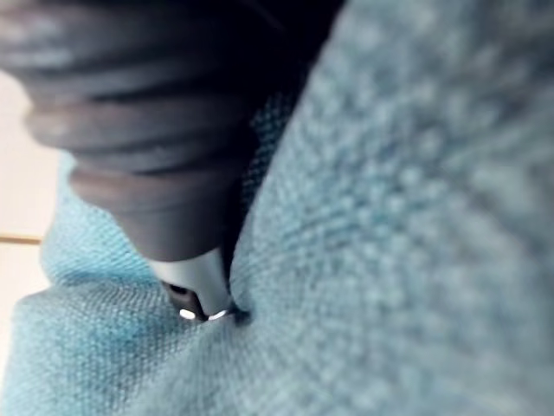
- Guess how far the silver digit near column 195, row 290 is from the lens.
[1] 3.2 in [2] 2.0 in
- 1
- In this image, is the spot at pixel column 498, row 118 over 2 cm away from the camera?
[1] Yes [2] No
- 1
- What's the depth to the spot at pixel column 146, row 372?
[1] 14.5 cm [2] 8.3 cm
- 2
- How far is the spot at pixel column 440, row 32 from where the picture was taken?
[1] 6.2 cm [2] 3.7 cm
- 2
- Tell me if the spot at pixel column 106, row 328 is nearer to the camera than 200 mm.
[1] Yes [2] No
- 1
